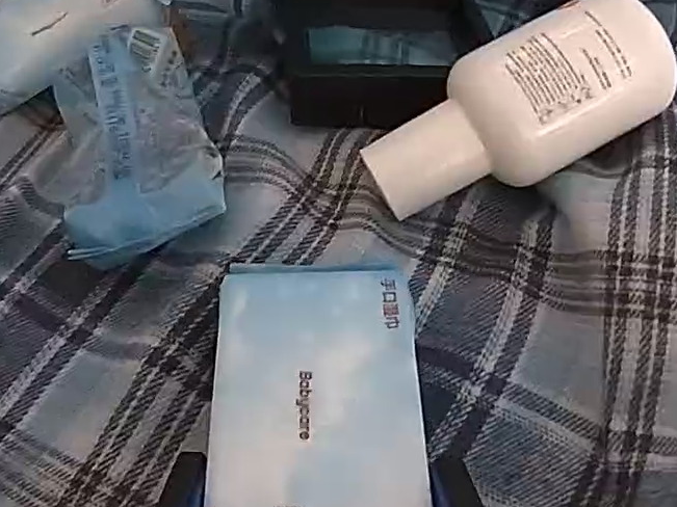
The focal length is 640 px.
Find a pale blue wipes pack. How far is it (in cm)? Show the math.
Location: (320, 444)
Opposite edges: (207, 461), (425, 449)
Apparent span = sqrt((425 - 207)^2 + (461 - 449)^2) = 218 px
Real span ≈ 3.8 cm
Distance = focal length * real span / apparent span = 640 * 3.8 / 218 = 11.2 cm
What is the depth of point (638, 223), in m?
0.140
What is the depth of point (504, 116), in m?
0.148
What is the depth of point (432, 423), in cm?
14.0
